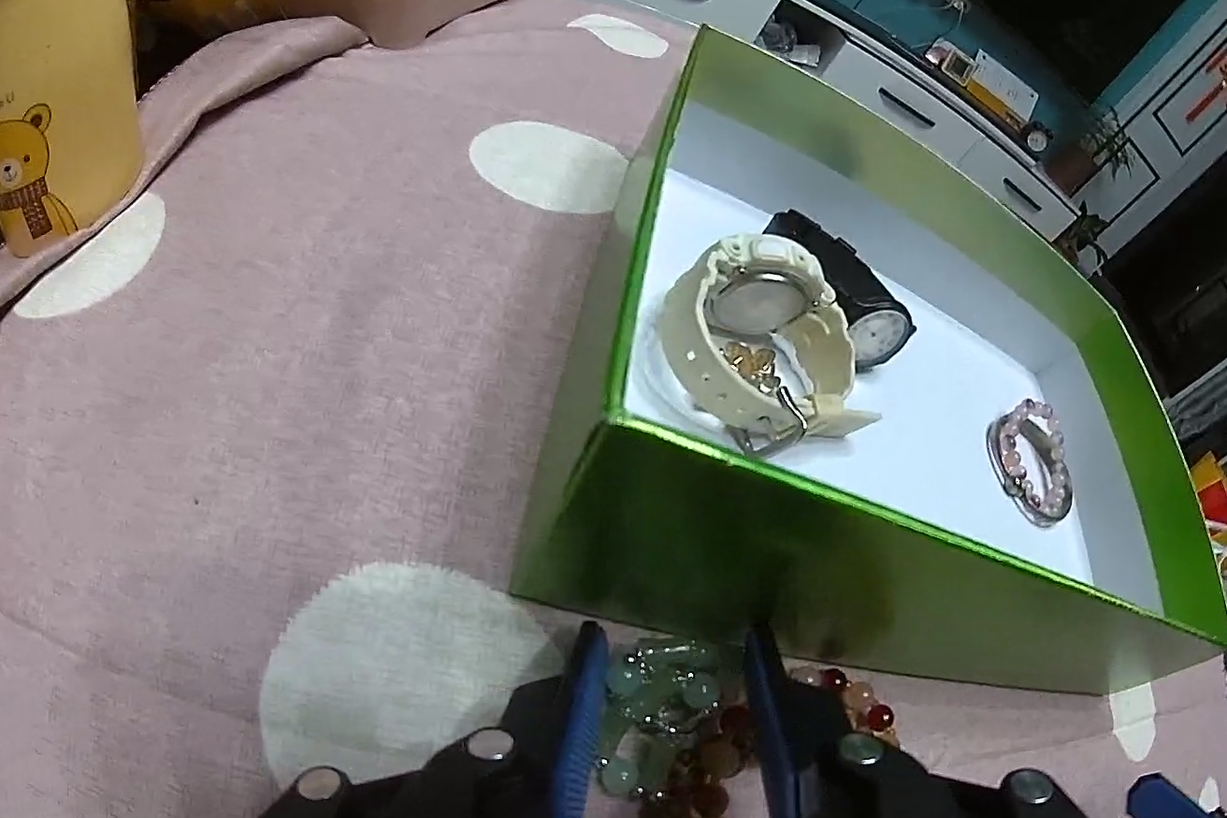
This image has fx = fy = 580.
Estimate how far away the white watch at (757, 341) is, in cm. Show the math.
Physical size ≈ 6.1 cm
Opposite edges: (713, 245), (801, 438)
Size in pixels = √((801 - 713)² + (438 - 245)²) = 212 px
Distance from the camera = focal length · physical size / size in pixels = 580 · 6.1 / 212 = 16.7 cm
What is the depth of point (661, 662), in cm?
12.3
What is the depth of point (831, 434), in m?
0.186
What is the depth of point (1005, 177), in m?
1.602
